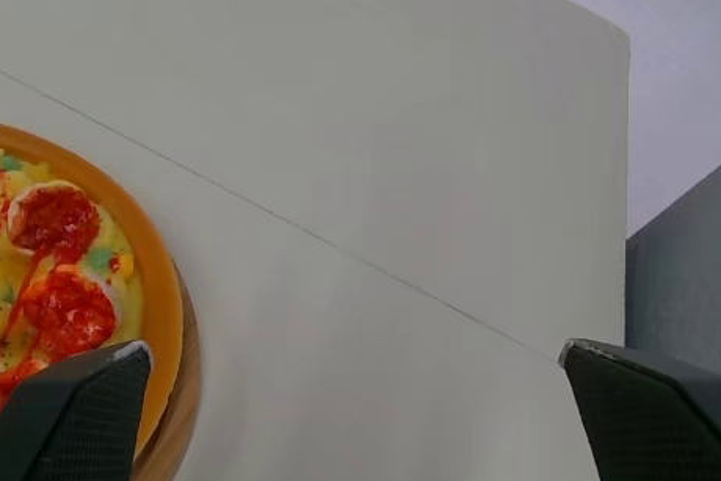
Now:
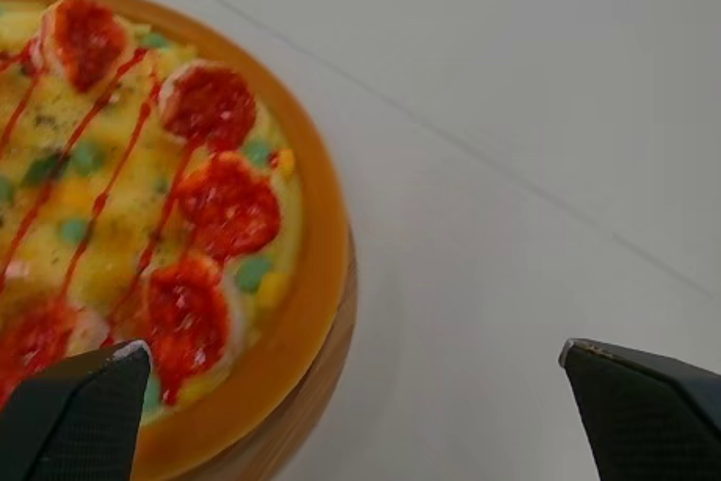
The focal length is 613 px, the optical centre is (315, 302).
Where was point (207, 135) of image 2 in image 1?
[53, 246]
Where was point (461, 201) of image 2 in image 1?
[306, 282]
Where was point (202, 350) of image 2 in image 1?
hidden
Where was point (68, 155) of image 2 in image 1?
out of view
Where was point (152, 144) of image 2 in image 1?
[2, 257]
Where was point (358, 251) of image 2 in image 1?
[206, 335]
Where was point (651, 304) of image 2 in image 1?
[482, 362]
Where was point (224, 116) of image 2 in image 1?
[69, 228]
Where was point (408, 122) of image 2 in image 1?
[258, 213]
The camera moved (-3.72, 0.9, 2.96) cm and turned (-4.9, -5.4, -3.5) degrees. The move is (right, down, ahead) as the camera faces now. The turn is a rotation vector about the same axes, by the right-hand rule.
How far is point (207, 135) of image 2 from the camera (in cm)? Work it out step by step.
Same point in image 1: (53, 246)
Lens distortion: small
Without the rotation = (53, 246) rotated by (4.9, 5.4, 3.5) degrees = (121, 182)
Shift in x = 121 - 207 = -86 px
Pixels from centre = 121 - 315 = -194 px
Depth = (focal length * move right - pixels from centre * move ahead) / shift = (613 * (-3.72) - (-194) * 2.96) / (-86) = (-2280.36 - (-574.24)) / (-86) = -1706.12 / (-86) = 19.8 cm
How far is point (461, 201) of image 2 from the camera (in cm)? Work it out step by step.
Same point in image 1: (306, 282)
Lens distortion: small
Without the rotation = (306, 282) rotated by (4.9, 5.4, 3.5) degrees = (367, 230)
Shift in x = 367 - 461 = -94 px
Pixels from centre = 367 - 315 = 52 px
Depth = (focal length * move right - pixels from centre * move ahead) / shift = (613 * (-3.72) - 52 * 2.96) / (-94) = (-2280.36 - 153.92) / (-94) = -2434.28 / (-94) = 25.9 cm
